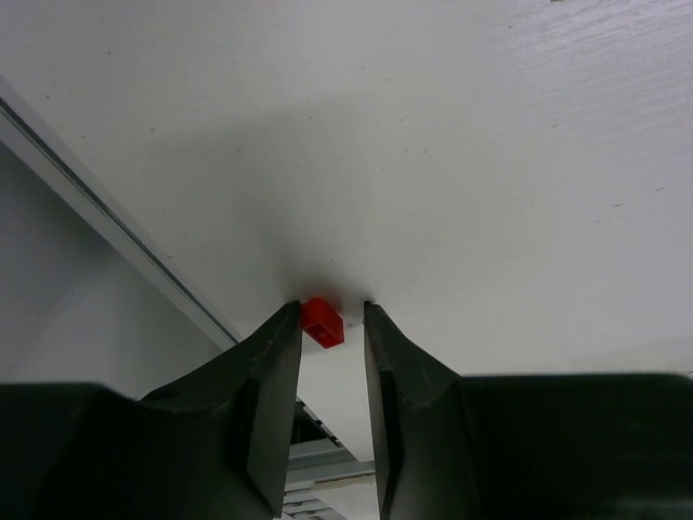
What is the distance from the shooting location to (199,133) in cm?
9.8

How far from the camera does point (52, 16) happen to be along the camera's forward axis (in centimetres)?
7.8

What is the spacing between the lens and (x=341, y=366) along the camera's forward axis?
180 millimetres

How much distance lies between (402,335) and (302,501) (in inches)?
10.57

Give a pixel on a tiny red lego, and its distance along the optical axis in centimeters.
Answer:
[322,321], 14.0 centimeters

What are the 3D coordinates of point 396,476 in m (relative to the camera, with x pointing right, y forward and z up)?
(0.007, 0.062, -0.032)

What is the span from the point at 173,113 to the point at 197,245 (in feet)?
0.136

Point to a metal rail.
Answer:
(108, 221)

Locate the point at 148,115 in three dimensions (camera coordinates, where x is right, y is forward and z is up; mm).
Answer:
(-45, 93, 32)

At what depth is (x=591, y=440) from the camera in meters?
0.031

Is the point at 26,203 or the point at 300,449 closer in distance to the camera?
the point at 26,203

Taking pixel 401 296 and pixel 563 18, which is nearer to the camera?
pixel 563 18

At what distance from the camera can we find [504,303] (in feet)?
0.503

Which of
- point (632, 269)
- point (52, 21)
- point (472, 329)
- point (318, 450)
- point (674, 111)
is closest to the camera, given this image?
point (52, 21)

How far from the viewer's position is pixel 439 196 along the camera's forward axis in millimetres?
115

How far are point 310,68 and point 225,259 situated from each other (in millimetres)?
64

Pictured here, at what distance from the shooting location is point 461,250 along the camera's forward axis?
13.1 cm

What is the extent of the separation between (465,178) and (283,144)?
0.047 m

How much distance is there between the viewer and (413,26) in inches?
3.26
